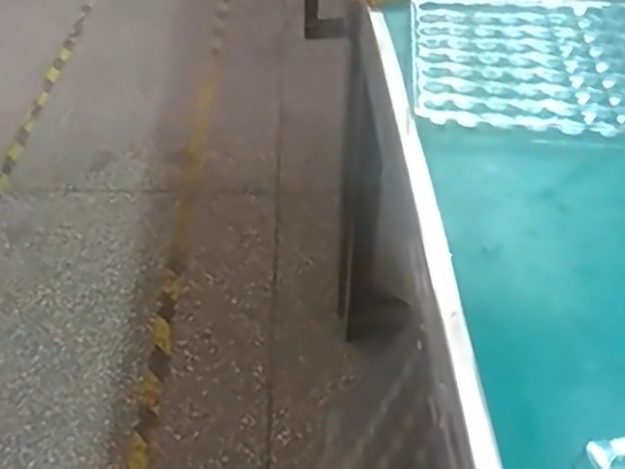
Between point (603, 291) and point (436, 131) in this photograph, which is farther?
point (436, 131)

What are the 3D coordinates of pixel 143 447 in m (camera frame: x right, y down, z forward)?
(-0.311, 0.383, 1.238)

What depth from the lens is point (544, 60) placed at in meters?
0.872

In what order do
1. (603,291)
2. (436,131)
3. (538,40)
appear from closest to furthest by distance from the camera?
(603,291) < (436,131) < (538,40)

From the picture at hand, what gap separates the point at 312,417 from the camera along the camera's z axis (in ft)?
4.298

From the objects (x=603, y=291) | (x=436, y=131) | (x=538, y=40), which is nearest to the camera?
(x=603, y=291)

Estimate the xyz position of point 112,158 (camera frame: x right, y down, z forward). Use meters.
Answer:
(-0.563, -0.213, 1.854)

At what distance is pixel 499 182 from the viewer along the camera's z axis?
0.700 meters

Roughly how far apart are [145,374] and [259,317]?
270 millimetres

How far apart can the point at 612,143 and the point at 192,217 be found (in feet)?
3.708

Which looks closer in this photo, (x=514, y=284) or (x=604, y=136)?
(x=514, y=284)

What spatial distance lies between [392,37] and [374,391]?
1.550 ft

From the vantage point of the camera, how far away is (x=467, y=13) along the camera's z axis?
94.2 centimetres

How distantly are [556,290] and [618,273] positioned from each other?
2.19 inches

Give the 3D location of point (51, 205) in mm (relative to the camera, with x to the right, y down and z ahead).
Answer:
(-678, -75, 1697)

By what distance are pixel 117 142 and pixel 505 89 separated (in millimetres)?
1342

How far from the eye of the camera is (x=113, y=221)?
1.678 metres

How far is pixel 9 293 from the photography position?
58.04 inches

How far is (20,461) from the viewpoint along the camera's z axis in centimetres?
120.8

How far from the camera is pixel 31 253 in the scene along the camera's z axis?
61.72 inches

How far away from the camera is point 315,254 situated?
1591 millimetres

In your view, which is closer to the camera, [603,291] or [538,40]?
[603,291]

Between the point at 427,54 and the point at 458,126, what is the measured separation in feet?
0.481
